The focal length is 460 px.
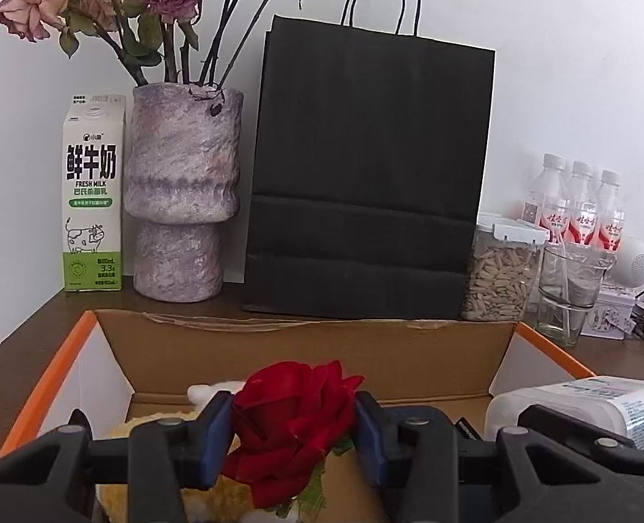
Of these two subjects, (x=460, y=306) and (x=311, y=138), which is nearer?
(x=311, y=138)

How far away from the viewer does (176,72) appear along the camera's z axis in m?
0.432

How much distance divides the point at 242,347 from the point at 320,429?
0.183 meters

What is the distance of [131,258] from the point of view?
538 millimetres

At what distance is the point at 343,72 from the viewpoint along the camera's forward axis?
46.1 centimetres

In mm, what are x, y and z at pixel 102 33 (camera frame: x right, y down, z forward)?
(-218, -236, 383)

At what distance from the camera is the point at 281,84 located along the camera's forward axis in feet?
1.490

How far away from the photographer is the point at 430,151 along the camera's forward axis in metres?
0.480

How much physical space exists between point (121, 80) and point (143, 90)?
13.4 cm

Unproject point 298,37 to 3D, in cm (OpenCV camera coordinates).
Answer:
(-2.2, -24.1, 44.8)

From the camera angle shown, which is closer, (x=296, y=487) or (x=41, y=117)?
(x=296, y=487)

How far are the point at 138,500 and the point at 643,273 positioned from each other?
2.532 feet

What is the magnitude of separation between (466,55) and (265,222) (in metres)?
0.292

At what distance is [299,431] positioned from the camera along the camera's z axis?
0.421 ft

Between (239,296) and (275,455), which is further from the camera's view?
(239,296)

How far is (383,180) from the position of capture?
48.6 cm

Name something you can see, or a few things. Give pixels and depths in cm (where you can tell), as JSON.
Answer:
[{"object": "seed jar", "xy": [499, 270], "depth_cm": 53.0}, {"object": "open orange cardboard box", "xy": [298, 339], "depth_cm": 31.1}, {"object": "yellow plush toy", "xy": [221, 502], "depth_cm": 16.4}, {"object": "glass", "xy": [567, 295]}, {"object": "bottle", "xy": [596, 407], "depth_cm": 14.4}, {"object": "milk carton", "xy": [93, 204], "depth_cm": 47.0}]

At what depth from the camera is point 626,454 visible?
0.341ft
